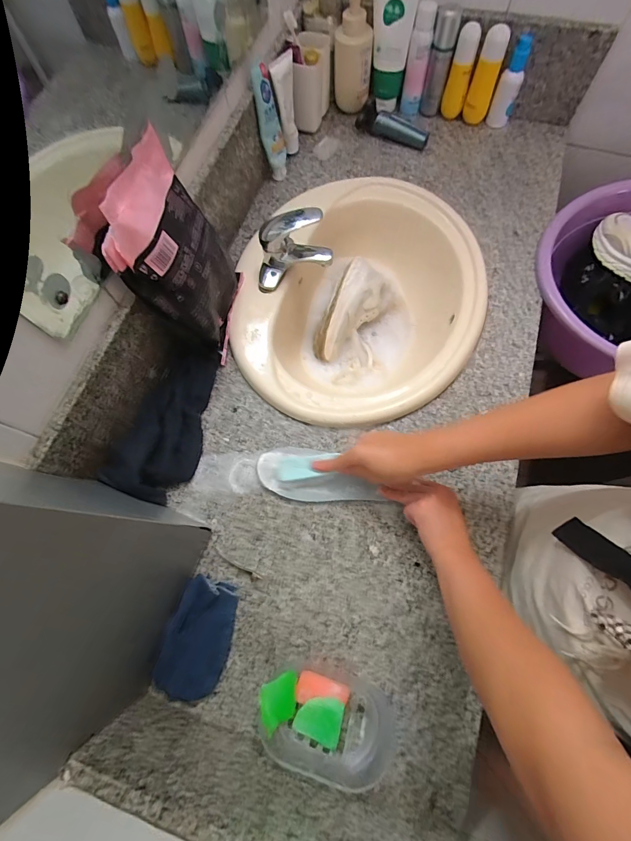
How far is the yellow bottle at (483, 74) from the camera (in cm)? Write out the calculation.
Edges: (502, 22), (470, 124)
Real size ~ 21.8 cm
Apparent size = sqrt((502 - 470)**2 + (124 - 22)**2) = 107 px
Focal length ~ 360 px
Distance = focal length * real size / apparent size = 360 * 21.8 / 107 = 73.3 cm
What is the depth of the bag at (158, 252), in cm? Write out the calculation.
Edges: (116, 176), (221, 352)
Real size ~ 30.3 cm
Apparent size = sqrt((221 - 116)**2 + (352 - 176)**2) = 205 px
Distance = focal length * real size / apparent size = 360 * 30.3 / 205 = 53.2 cm
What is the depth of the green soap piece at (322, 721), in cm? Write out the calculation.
Edges: (291, 724), (342, 724)
Real size ~ 6.0 cm
Apparent size = 342 - 291 = 51 px
Distance = focal length * real size / apparent size = 360 * 6.0 / 51 = 42.4 cm
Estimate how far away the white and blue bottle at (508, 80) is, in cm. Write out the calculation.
Edges: (530, 32), (492, 128)
Real size ~ 20.8 cm
Apparent size = sqrt((530 - 492)**2 + (128 - 32)**2) = 103 px
Distance = focal length * real size / apparent size = 360 * 20.8 / 103 = 72.7 cm
